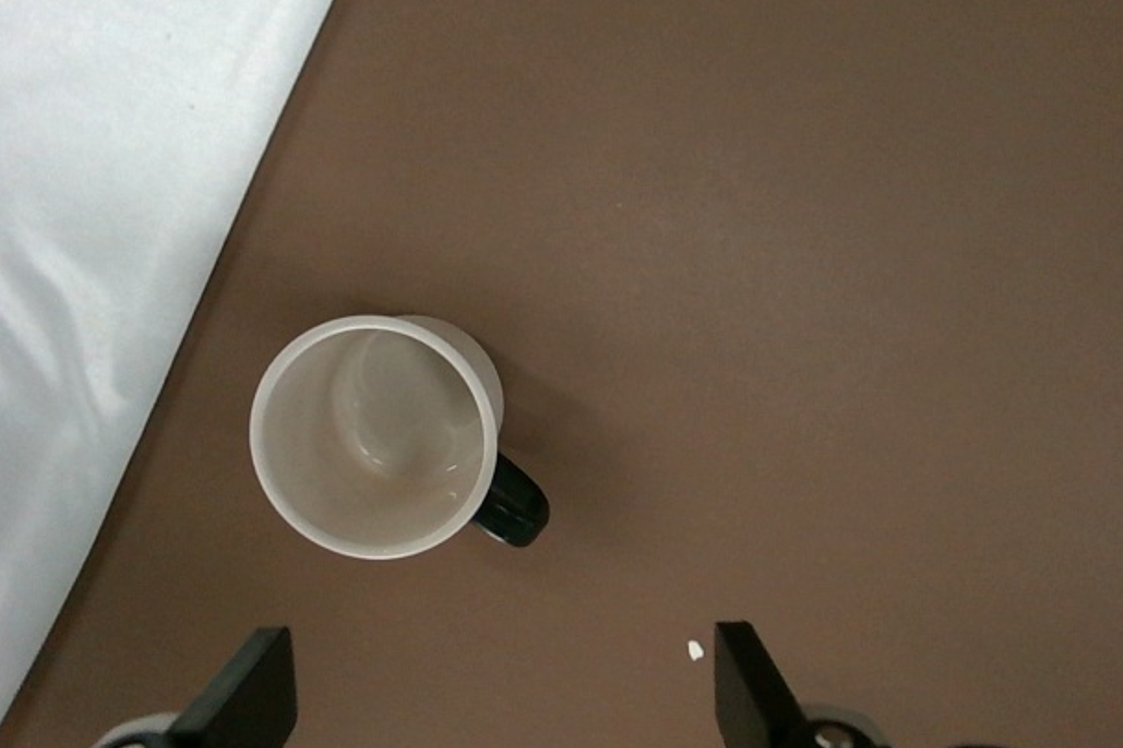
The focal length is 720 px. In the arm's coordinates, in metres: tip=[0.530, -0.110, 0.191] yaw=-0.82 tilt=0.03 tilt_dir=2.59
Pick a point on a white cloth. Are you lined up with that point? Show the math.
White cloth: at (132, 58)
Going straight down, the gripper lands at: (538, 446)
Error right in the image ≈ -0.190 m
Error up in the image ≈ 0.189 m
Image right, in the arm's axes = (cos(yaw), sin(yaw)) = (cos(-0.82), sin(-0.82)) = (0.682, -0.731)
Image up, in the arm's axes = (-sin(yaw), cos(yaw)) = (0.731, 0.682)
Move = error right × image right + error up × image up = -0.190 × (0.682, -0.731) + 0.189 × (0.731, 0.682) = (0.009, 0.268) m
Goal = tip + move = (0.530, -0.110) + (0.009, 0.268) = (0.539, 0.158) m
Length of the move = √(0.009² + 0.268²) = 0.268 m
Lined up (within 0.02 m)? 0.268 ≥ 0.02, so no
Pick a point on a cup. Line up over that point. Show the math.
Cup: at (377, 409)
Going straight down, the gripper lands at: (538, 446)
Error right in the image ≈ -0.080 m
Error up in the image ≈ 0.020 m
Image right, in the arm's axes = (cos(yaw), sin(yaw)) = (cos(-0.82), sin(-0.82)) = (0.682, -0.731)
Image up, in the arm's axes = (-sin(yaw), cos(yaw)) = (0.731, 0.682)
Move = error right × image right + error up × image up = -0.080 × (0.682, -0.731) + 0.020 × (0.731, 0.682) = (-0.040, 0.072) m
Goal = tip + move = (0.530, -0.110) + (-0.040, 0.072) = (0.490, -0.038) m
Length of the move = √((-0.040)² + 0.072²) = 0.082 m
Already lined up (within 0.02 m)? 0.082 ≥ 0.02, so no
